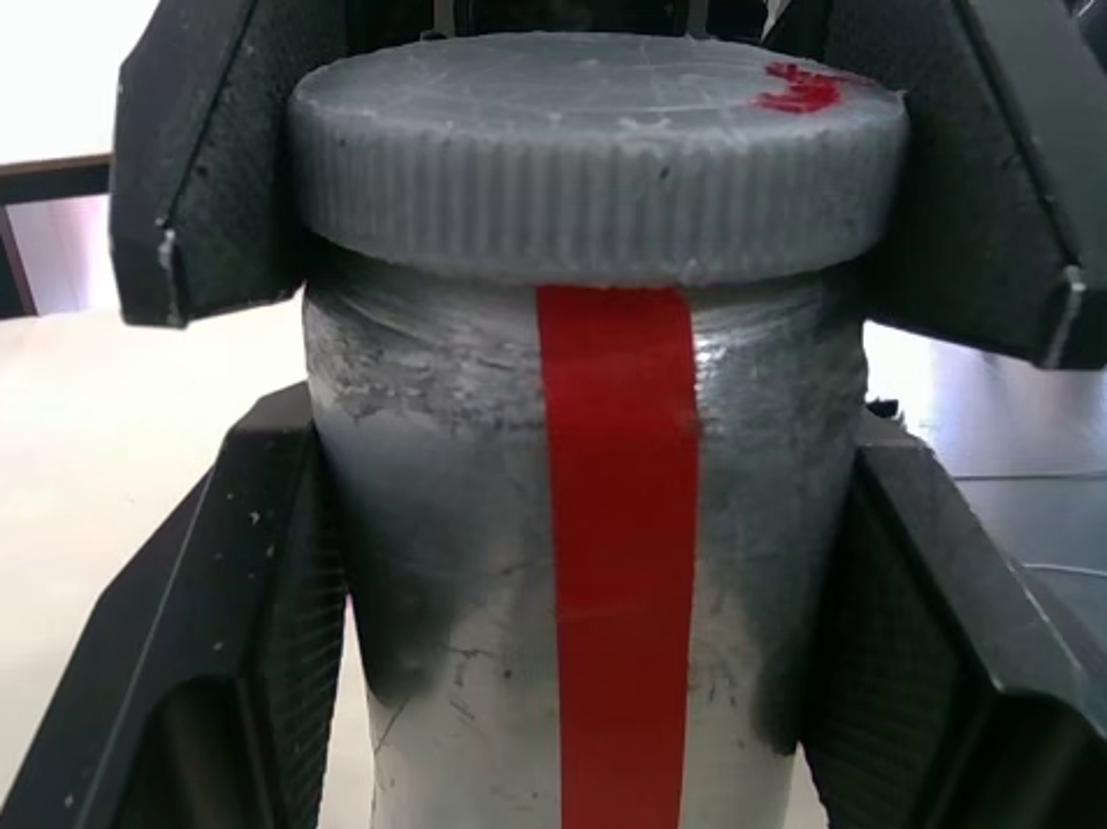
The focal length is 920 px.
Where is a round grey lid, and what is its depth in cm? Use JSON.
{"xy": [576, 159], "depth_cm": 5.5}
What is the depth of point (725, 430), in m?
0.061
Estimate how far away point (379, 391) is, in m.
0.066
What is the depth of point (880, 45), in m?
0.074
